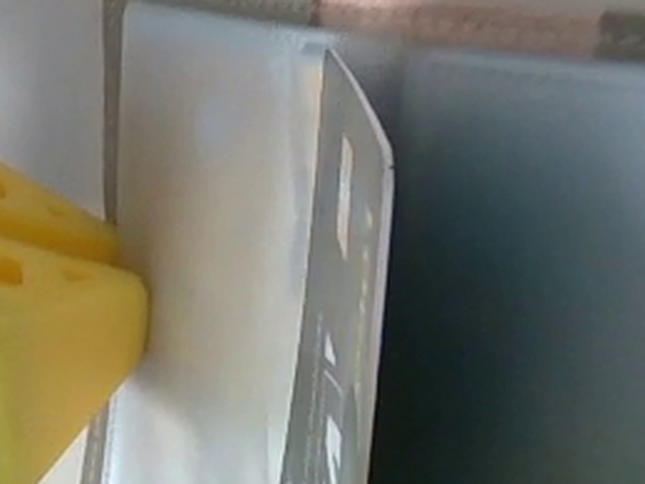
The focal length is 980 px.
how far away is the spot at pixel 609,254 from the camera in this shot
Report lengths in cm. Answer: Estimated at 9.4 centimeters.
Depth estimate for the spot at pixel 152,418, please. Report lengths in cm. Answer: 16.0 centimeters or so.
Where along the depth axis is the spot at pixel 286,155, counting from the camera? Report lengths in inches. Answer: It's about 5.0 inches away.
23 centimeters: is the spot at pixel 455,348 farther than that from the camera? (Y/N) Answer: N
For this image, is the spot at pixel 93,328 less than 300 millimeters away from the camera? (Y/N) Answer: Y
